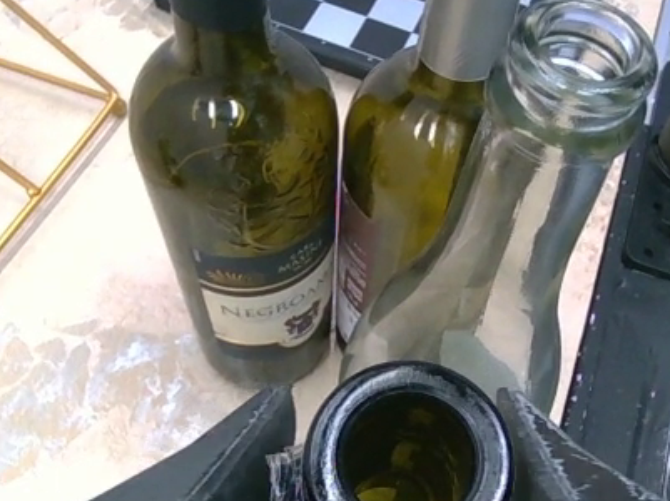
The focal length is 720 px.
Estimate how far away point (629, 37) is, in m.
0.14
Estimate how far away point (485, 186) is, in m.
0.16
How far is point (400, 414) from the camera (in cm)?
10.6
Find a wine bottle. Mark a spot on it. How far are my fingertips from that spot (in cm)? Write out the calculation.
Where the fingertips would meet: pixel (393, 403), depth ≈ 14.8 cm
Wine bottle: pixel (231, 96), depth ≈ 22.6 cm
Forward = object depth − fingertip depth = 22.6 − 14.8 = 7.8 cm
Right of the fingertips ≈ -5.5 cm
Down from the fingertips ≈ -8.4 cm
Distance = √(forward² + right² + down²) = √(7.8² + (-5.5)² + (-8.4)²) = 12.7 cm
